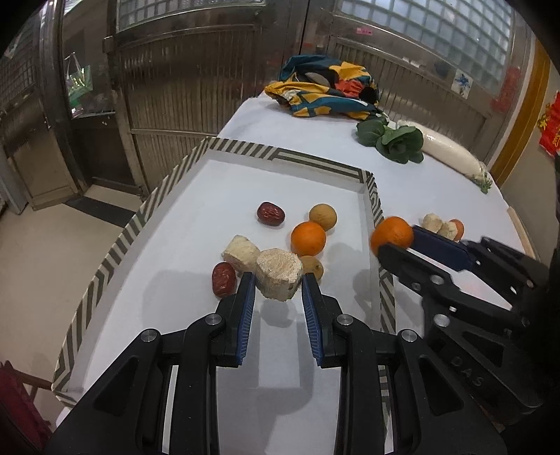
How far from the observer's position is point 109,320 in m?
0.125

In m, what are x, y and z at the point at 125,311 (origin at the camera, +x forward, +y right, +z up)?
(0.136, -0.125, -0.068)

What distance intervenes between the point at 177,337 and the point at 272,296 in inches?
2.39

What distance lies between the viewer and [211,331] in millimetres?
70

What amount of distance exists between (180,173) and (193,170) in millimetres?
28

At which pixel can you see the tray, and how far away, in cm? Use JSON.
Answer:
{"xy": [147, 210], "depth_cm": 17.4}

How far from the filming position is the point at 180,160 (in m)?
0.882

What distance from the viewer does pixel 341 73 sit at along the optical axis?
436mm

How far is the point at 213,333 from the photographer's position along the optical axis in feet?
0.231

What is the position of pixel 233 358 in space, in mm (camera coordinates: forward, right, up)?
(64, -15, -45)

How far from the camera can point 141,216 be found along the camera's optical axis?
6.53 inches

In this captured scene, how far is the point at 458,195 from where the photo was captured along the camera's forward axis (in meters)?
0.333

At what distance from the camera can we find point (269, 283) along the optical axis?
4.45 inches

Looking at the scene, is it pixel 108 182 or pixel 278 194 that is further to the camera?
pixel 108 182

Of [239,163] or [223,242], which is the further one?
[239,163]

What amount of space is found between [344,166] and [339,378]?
23.1cm

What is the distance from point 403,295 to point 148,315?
0.234 m

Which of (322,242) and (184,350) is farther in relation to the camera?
(322,242)
